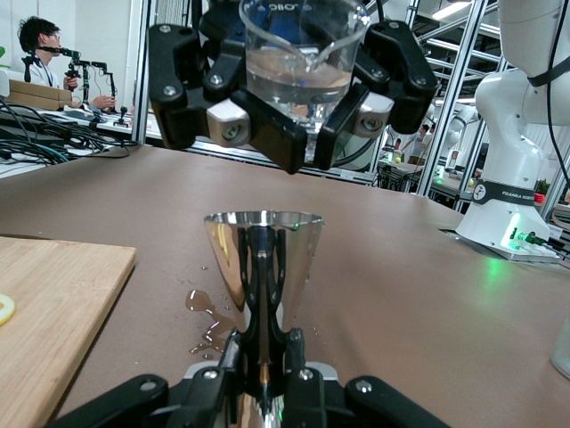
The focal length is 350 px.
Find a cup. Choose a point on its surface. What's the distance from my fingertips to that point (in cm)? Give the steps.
Where the fingertips would meet: at (266, 348), depth ≈ 16.4 cm
Cup: at (301, 45), depth ≈ 16.6 cm
Forward = object depth - fingertip depth = 16.6 - 16.4 = 0.2 cm
Right of the fingertips ≈ 1.7 cm
Down from the fingertips ≈ -14.6 cm
Straight-line distance = sqrt(forward^2 + right^2 + down^2) = sqrt(0.2^2 + 1.7^2 + (-14.6)^2) = 14.7 cm
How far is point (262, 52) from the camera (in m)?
0.17
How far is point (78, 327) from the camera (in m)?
0.24
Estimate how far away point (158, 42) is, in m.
0.20
